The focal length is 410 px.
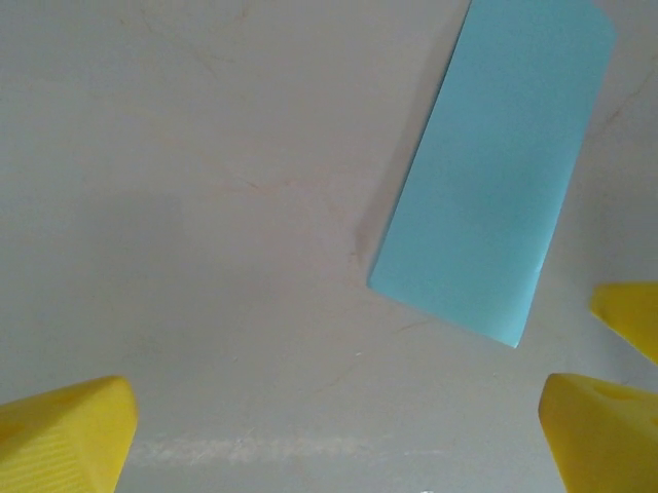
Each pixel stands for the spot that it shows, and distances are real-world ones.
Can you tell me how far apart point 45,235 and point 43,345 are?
3.6 centimetres

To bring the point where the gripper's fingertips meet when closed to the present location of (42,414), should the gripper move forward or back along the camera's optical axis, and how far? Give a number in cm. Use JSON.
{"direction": "back", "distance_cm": 2.1}

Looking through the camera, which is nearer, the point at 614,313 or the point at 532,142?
the point at 614,313

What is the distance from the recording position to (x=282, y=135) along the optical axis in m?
0.161

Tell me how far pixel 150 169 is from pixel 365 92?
0.310 ft

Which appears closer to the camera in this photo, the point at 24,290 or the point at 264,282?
the point at 24,290

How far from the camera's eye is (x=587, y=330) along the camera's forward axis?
25.1 cm

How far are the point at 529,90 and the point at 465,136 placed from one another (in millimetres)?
54

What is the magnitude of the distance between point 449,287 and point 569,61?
151 mm

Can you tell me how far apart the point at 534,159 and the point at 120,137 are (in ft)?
0.667

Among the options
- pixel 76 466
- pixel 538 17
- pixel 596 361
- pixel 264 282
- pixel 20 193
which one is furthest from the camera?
pixel 596 361

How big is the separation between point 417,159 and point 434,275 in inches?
2.22

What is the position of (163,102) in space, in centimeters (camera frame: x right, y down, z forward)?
(-5.9, -5.1, 14.2)

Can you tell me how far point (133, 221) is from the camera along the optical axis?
0.140 m

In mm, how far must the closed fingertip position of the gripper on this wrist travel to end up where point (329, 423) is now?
94

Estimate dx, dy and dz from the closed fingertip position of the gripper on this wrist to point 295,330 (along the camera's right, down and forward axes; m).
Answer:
(-0.016, 0.000, 0.074)

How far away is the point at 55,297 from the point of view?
0.432 feet

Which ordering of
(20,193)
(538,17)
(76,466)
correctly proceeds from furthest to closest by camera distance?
1. (538,17)
2. (20,193)
3. (76,466)

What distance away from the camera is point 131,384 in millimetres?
143

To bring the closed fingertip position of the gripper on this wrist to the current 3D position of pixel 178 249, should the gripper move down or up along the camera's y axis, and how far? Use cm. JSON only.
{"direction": "up", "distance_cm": 3.4}

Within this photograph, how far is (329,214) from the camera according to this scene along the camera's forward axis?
171 millimetres

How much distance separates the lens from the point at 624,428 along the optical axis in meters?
0.068

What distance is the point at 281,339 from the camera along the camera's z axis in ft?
0.543

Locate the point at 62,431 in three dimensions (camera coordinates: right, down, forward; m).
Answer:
(-0.047, 0.033, 0.071)

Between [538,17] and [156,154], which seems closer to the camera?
[156,154]

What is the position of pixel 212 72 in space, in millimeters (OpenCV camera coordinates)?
(-43, -64, 148)

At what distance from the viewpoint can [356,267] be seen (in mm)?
178
